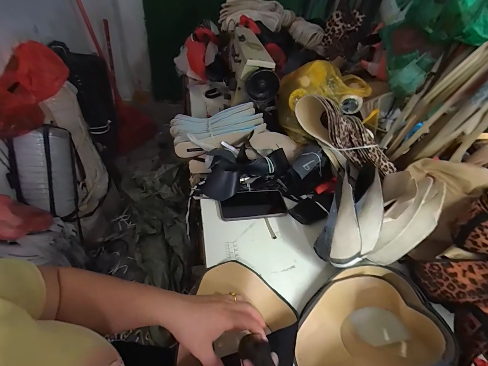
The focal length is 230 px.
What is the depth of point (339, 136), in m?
0.556
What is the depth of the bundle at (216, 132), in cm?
67.8
